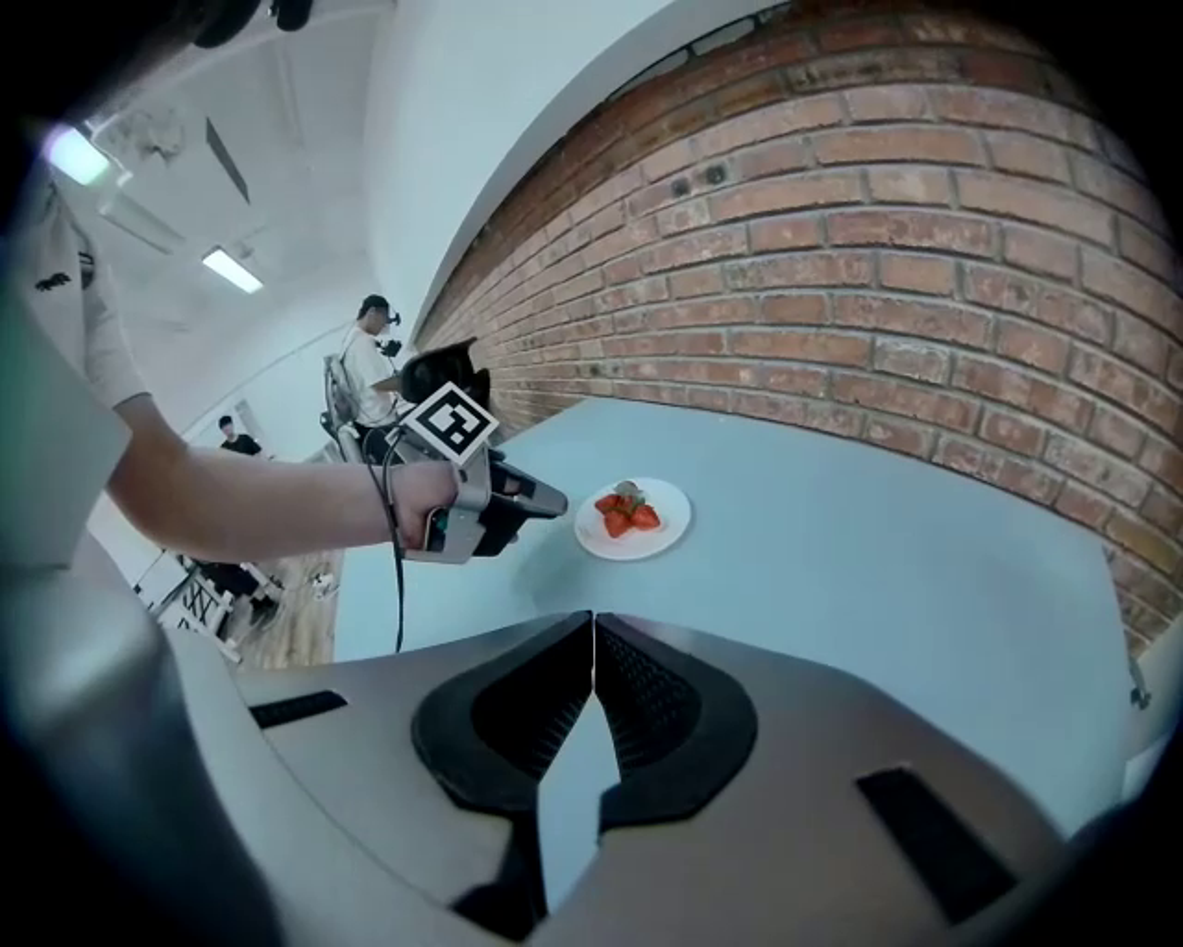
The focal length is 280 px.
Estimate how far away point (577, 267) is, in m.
0.628
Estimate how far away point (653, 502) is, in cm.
37.9
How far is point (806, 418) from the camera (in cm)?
41.0
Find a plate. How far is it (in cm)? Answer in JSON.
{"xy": [638, 544], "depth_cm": 31.6}
